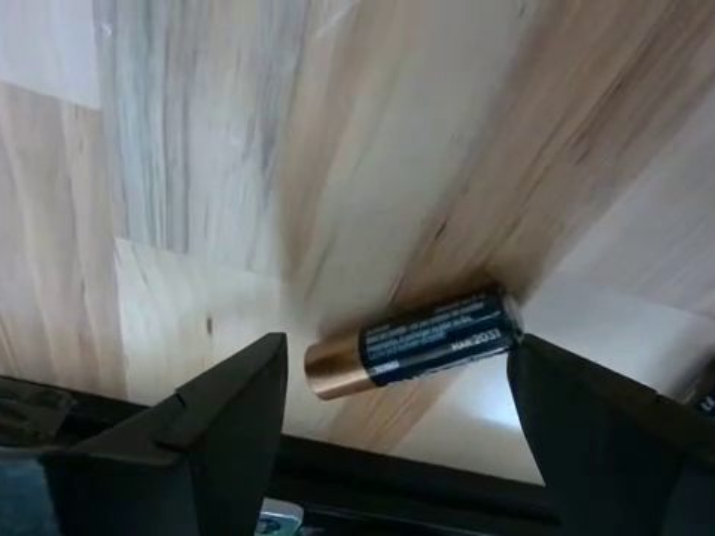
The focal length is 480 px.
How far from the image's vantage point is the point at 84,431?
14.4 centimetres

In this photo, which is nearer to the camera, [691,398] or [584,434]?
[584,434]

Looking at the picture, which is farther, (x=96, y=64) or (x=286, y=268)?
(x=286, y=268)

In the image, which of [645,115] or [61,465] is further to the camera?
[645,115]

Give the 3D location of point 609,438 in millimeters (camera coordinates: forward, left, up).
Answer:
(69, -37, -25)

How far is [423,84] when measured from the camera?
0.230 feet

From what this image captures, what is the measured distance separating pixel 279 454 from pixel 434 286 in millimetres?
89

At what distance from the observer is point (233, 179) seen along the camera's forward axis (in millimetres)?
85

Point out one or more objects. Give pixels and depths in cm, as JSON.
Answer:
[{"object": "battery", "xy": [413, 343], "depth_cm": 10.3}]

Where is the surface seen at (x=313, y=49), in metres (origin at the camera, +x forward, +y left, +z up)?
(0.067, 0.006, 0.030)

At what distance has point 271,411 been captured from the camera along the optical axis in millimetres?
89

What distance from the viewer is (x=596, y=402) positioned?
0.237 ft

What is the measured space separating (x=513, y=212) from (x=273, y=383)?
54 mm

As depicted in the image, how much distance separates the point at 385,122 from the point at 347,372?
2.29 inches

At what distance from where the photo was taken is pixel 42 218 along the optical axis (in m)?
0.095

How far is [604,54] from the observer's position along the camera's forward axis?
0.214 ft

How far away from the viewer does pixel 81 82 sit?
0.240ft

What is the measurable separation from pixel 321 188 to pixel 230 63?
25 mm
